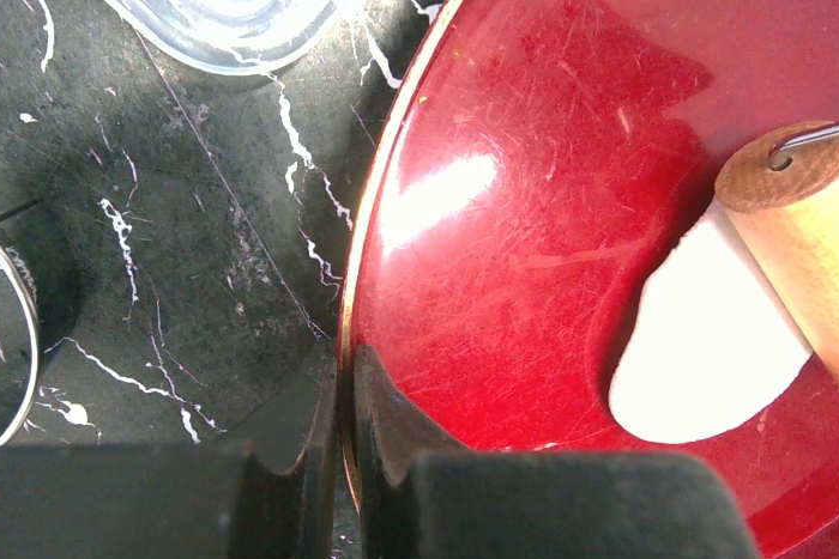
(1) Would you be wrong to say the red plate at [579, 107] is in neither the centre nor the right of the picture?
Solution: Yes.
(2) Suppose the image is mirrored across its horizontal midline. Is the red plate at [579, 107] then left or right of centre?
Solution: Right.
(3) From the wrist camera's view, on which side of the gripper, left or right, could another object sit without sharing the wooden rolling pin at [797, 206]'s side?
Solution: Left.
